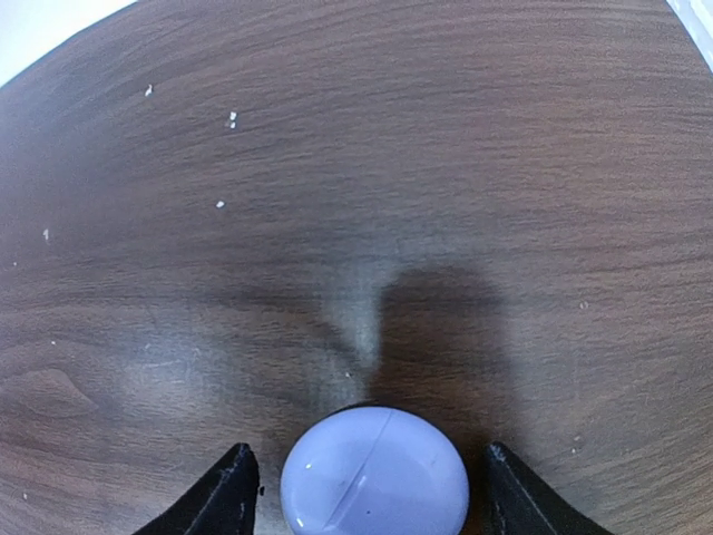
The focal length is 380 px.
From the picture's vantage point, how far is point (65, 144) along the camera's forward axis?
153mm

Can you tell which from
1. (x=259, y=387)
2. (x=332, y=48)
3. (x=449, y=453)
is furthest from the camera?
(x=332, y=48)

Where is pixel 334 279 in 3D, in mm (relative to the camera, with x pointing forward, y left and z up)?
(113, 8, -4)

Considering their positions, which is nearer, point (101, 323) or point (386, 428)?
point (386, 428)

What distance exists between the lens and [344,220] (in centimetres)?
11.7

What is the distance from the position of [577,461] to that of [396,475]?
5.8 centimetres

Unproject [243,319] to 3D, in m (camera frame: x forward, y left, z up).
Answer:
(0.115, 0.038, -0.017)

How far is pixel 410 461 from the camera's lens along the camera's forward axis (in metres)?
0.081

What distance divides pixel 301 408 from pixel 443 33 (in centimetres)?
14.6

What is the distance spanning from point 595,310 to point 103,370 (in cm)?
17.5

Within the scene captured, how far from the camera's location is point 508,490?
7.2 cm

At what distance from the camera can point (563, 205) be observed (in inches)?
4.24

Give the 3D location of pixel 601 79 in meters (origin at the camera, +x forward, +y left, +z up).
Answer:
(0.115, -0.094, 0.073)

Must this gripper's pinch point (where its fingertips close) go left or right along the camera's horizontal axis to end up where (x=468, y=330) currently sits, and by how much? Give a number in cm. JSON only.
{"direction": "right", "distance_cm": 2.9}

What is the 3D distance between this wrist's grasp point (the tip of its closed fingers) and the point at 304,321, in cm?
4.7

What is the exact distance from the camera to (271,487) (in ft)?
0.333

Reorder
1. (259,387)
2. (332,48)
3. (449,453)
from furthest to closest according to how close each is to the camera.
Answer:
(332,48) > (259,387) > (449,453)

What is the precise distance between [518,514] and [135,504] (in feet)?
0.433

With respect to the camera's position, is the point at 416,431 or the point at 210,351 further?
the point at 210,351

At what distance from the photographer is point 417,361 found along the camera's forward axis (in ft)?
0.343

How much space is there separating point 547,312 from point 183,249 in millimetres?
122

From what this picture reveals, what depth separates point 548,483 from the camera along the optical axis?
0.090 metres

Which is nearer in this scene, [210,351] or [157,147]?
[210,351]

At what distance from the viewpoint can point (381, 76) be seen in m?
0.128

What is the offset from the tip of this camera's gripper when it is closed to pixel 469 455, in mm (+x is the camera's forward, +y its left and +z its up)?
(4, -29, 0)

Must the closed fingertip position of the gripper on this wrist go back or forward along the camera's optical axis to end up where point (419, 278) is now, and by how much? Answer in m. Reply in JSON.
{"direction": "forward", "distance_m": 0.018}

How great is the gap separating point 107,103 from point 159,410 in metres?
0.154
